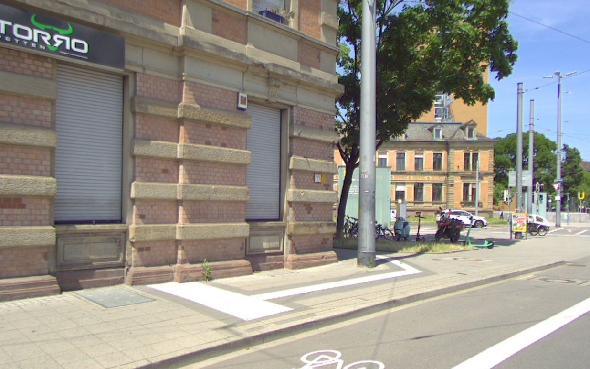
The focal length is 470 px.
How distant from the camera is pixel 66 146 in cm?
683

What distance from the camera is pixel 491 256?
15.3 meters

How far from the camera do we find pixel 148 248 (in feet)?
25.0

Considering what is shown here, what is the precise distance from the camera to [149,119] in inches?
304

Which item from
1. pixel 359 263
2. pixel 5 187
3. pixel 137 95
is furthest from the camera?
pixel 359 263

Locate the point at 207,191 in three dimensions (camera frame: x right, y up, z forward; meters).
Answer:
(-1.57, -0.12, 8.33)

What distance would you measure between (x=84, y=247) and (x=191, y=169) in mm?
2258

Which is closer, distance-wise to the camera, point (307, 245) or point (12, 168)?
point (12, 168)

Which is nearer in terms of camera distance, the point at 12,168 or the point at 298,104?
the point at 12,168

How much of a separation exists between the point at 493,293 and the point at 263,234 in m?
4.35

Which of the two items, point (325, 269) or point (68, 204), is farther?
point (325, 269)

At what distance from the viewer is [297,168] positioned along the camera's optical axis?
1036cm

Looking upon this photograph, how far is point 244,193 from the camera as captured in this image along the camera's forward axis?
9.06m

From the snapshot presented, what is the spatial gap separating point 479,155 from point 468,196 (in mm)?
5697

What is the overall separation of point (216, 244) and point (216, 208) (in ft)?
2.07

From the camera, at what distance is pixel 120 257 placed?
24.0 ft

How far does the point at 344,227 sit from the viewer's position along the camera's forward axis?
20.8m

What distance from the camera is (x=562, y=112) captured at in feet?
160

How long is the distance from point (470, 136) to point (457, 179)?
613 cm

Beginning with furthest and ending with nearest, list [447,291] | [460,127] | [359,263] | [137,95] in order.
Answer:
[460,127] > [359,263] > [447,291] > [137,95]

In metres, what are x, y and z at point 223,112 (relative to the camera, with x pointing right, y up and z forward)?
(-1.34, 1.27, 8.67)

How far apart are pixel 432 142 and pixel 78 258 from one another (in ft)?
224

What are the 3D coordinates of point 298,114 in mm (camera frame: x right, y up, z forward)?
(45, 1453, 10410)
